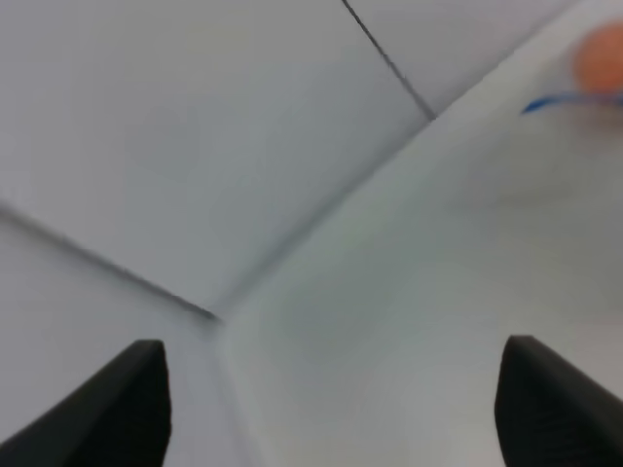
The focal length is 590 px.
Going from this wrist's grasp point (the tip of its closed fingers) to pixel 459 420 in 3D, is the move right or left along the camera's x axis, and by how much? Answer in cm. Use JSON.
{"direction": "right", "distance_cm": 11.7}

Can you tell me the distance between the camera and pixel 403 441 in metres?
0.53

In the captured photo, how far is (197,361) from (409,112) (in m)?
0.39

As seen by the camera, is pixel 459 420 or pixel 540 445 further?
pixel 459 420

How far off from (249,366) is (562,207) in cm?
41.5

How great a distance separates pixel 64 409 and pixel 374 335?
1.753 feet

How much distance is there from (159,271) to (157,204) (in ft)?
0.32

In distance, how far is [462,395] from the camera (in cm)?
50.7

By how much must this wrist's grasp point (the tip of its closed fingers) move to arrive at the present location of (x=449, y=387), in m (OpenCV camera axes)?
(0.112, 0.102, 0.396)

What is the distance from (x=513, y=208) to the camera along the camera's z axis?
56.4 cm

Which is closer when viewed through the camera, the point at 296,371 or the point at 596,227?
the point at 596,227

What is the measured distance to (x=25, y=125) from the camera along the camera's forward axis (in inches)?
21.46

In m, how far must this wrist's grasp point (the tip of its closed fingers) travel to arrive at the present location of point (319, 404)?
0.52

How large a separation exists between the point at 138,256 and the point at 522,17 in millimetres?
513

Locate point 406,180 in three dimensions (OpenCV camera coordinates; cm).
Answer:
(10.5, -6.6, 69.0)

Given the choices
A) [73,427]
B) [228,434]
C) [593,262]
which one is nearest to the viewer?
[73,427]

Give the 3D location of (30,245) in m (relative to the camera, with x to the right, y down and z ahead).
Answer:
(-0.316, 0.009, 0.657)

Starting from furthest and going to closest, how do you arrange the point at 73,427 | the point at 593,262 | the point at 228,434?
the point at 228,434 → the point at 593,262 → the point at 73,427

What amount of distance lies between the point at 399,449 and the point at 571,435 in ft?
1.53

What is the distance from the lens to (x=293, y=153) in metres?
0.67

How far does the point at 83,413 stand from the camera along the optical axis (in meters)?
0.09

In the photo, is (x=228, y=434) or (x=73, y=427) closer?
(x=73, y=427)

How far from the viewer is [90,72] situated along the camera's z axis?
537 millimetres

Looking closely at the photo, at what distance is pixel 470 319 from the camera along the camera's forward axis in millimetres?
536

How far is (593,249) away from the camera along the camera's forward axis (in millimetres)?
485

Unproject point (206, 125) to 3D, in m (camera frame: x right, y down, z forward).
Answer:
(-0.114, -0.115, 0.611)

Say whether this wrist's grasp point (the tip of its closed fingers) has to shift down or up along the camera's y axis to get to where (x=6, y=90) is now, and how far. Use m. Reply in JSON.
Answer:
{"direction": "up", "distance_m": 0.158}
